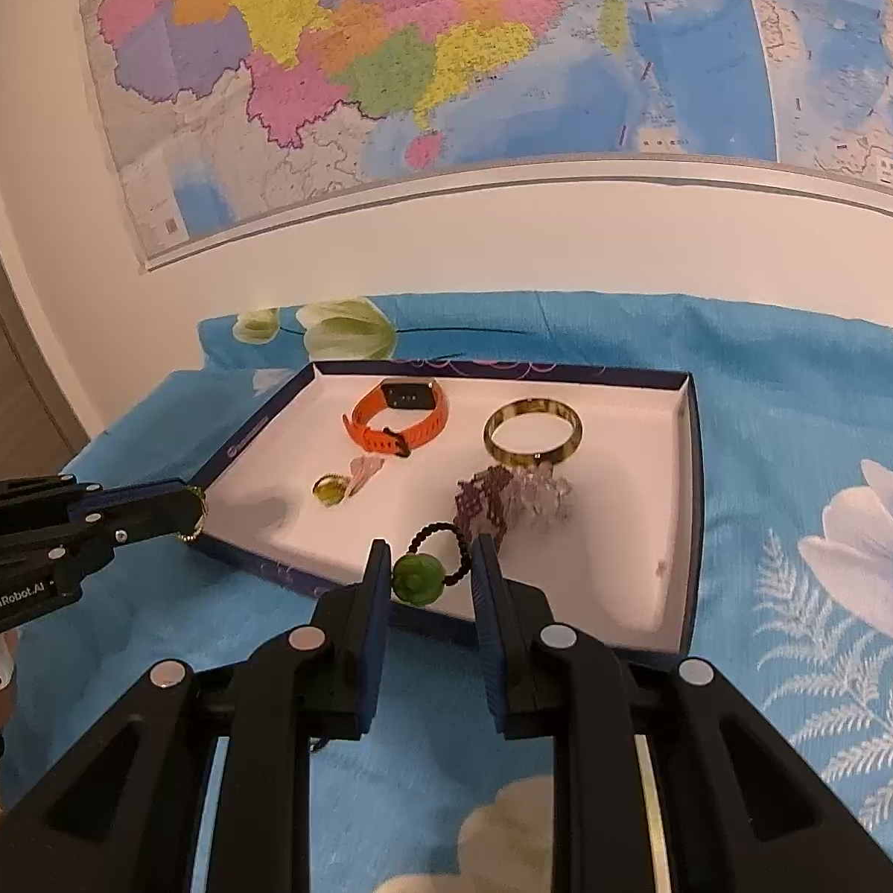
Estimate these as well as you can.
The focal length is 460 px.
**Question:** Can you estimate how far the orange watch near (394, 393) is from the map near (269, 71)?
**Answer:** ~0.345 m

**Question:** What's the minimum gripper opening that fits around the orange watch near (394, 393)?
**Answer:** ~0.069 m

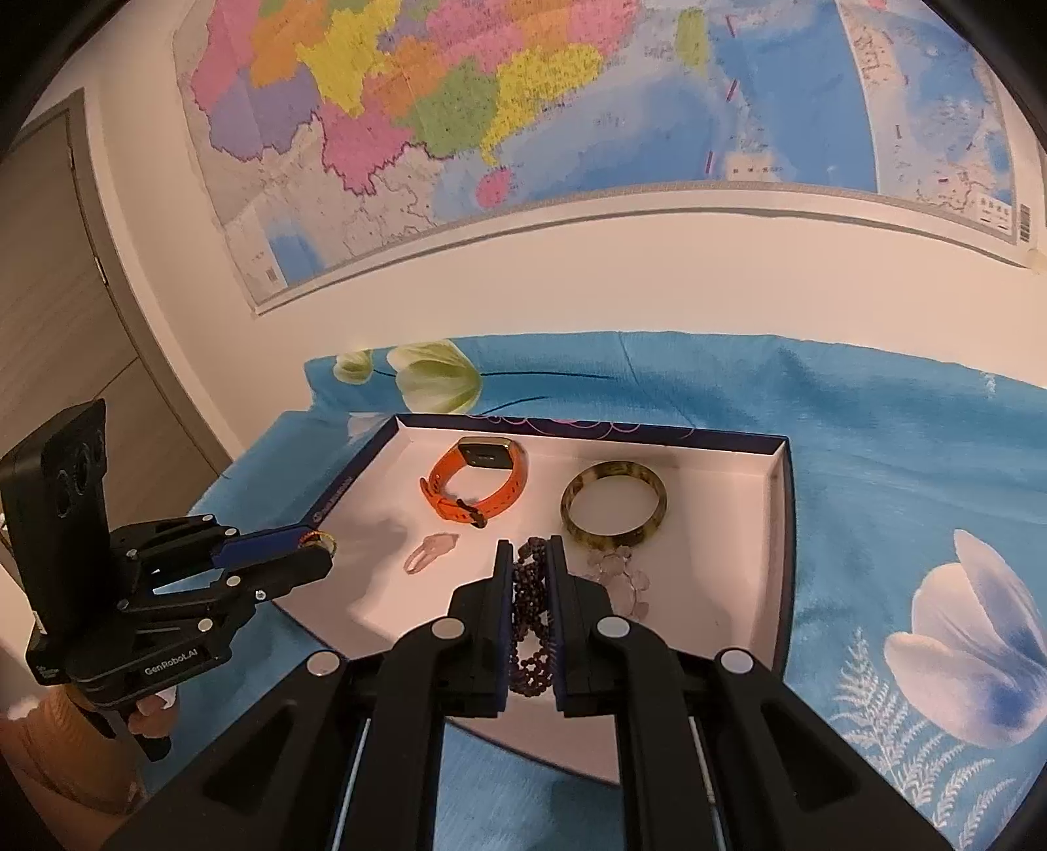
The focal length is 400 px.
**Question:** Can you estimate how far the colourful map near (351, 128) is from the orange watch near (496, 453)?
**Answer:** ~0.332 m

